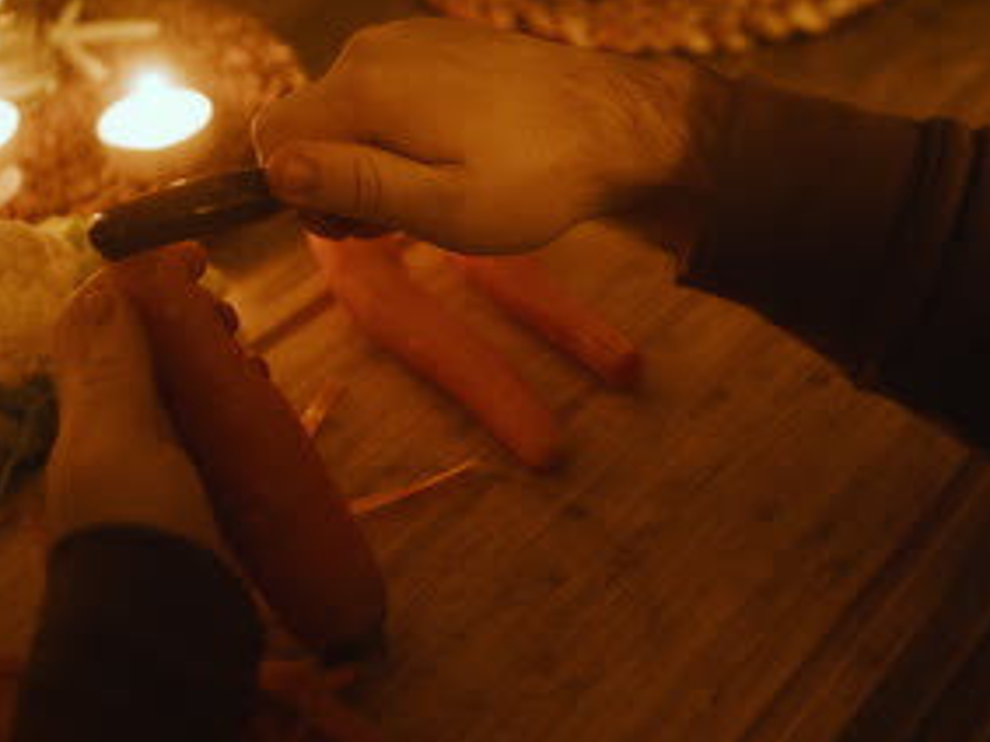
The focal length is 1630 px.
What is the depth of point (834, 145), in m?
0.487
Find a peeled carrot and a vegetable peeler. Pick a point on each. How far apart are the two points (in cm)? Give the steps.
Peeled carrot: at (253, 460), depth: about 49.6 cm
Vegetable peeler: at (183, 211), depth: about 47.2 cm
Offset in the image plane: about 7.5 cm
Depth offset = 49.6 - 47.2 = 2.4 cm
Total distance = sqrt(offset in the image plane^2 + depth offset^2) = sqrt(7.5^2 + 2.4^2) = 7.9 cm
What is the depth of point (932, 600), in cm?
54.5
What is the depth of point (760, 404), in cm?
61.3
